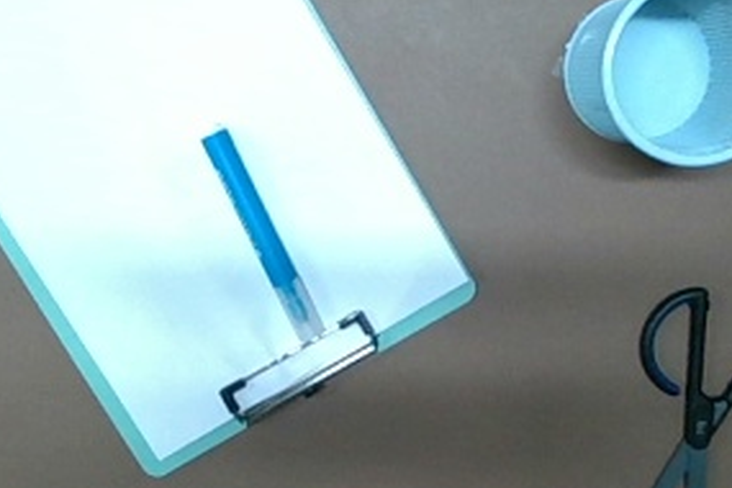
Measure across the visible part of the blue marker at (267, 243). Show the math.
Real size ≈ 12.9 cm
Edges: (213, 135), (315, 340)
Size in the image = sqrt((315 - 213)^2 + (340 - 135)^2) = 229 px
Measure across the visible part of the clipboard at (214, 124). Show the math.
Real size ≈ 22.1 cm
Edges: (5, 250), (338, 51)
Size in the image = sqrt((338 - 5)^2 + (250 - 51)^2) = 388 px
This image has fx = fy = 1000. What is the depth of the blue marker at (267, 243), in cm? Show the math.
Distance from the camera = focal length * real size / size in the image = 1000 * 12.9 / 229 = 56.3 cm
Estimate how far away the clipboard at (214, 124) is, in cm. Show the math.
Distance from the camera = focal length * real size / size in the image = 1000 * 22.1 / 388 = 57.0 cm
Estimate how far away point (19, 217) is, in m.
0.57
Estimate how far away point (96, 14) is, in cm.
55.1
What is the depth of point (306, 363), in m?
0.57
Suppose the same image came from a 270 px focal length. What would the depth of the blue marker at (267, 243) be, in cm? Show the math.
Distance from the camera = focal length * real size / size in the image = 270 * 12.9 / 229 = 15.2 cm
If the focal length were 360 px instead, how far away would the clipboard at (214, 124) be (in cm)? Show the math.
Distance from the camera = focal length * real size / size in the image = 360 * 22.1 / 388 = 20.5 cm
